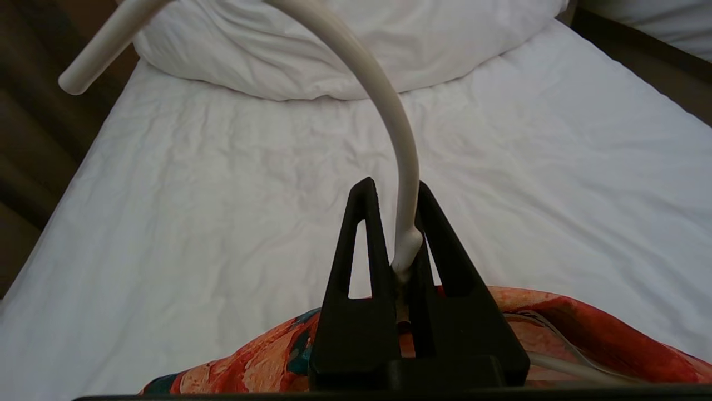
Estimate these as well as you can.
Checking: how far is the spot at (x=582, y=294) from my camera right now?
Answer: 16.9in
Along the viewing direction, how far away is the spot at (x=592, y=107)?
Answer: 26.4in
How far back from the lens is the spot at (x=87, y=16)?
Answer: 60.7in
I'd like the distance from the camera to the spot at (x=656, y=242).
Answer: 18.2in
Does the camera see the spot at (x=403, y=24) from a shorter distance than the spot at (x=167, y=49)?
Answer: yep
